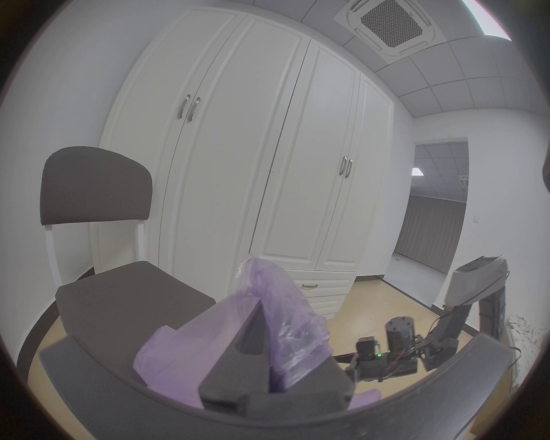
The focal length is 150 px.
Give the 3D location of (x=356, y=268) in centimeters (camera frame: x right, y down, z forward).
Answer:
(58.0, 33.7, 94.3)

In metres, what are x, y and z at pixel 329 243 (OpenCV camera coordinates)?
(0.310, 0.129, 0.814)

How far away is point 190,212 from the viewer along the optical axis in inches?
21.92

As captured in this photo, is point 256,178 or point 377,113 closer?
point 256,178

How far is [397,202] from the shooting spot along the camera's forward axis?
1853mm

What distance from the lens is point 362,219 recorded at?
863 millimetres

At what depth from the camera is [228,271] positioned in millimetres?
660

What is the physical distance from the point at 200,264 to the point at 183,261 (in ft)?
0.25

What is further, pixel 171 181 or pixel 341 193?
pixel 341 193

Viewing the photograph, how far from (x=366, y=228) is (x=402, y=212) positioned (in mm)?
1833

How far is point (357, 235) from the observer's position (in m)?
0.88

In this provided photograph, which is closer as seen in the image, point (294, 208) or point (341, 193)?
point (294, 208)

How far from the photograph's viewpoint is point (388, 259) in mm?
2057

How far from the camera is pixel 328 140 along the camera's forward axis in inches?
26.61

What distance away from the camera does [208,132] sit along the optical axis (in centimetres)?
51.0

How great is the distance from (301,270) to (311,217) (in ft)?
0.98

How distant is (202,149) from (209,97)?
0.23 meters

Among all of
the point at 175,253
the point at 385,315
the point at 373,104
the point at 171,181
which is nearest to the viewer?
the point at 171,181

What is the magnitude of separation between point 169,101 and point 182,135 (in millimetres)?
178

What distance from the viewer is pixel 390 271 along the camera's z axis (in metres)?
2.65

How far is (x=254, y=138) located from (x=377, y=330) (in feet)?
5.25

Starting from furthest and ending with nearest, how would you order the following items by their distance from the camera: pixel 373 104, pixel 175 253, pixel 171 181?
pixel 373 104 > pixel 175 253 > pixel 171 181

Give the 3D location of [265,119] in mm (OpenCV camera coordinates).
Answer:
(-40, -438, 565)
